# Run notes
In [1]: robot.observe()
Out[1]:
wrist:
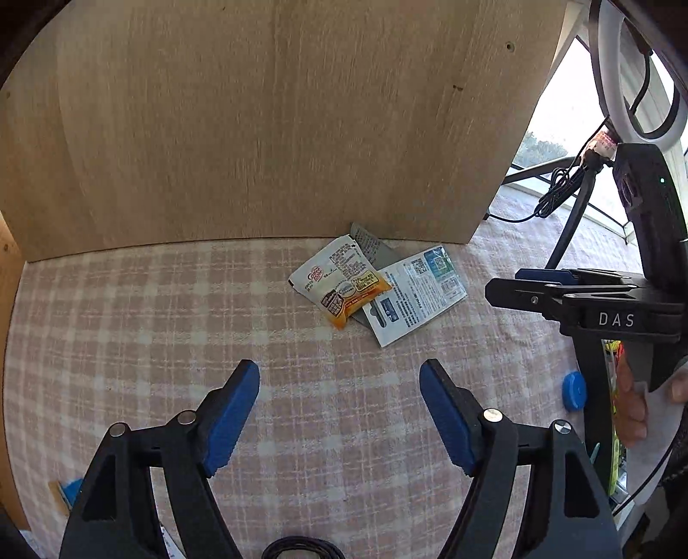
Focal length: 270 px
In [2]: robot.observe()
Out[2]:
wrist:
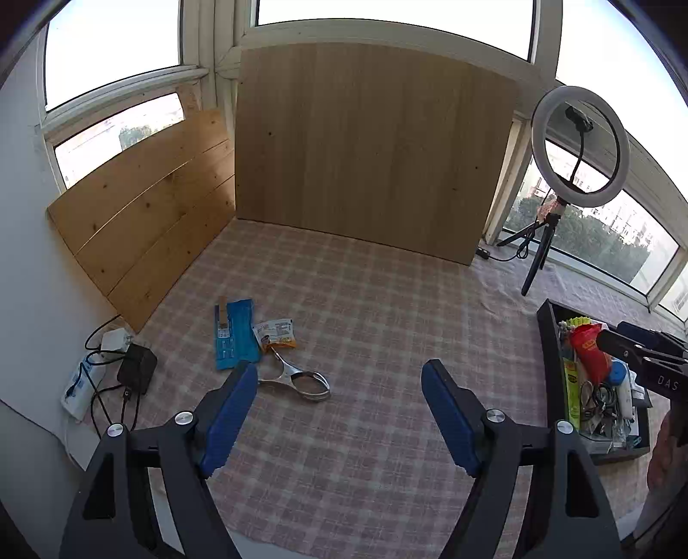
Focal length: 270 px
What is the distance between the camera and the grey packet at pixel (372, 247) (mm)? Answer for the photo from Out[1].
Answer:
210
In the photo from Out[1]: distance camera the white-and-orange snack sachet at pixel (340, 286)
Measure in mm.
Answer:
190
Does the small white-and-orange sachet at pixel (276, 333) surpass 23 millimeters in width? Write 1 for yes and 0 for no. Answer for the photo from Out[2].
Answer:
1
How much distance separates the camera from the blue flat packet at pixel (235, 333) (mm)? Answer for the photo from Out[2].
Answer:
370
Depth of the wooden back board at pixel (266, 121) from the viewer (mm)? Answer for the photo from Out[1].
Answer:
138
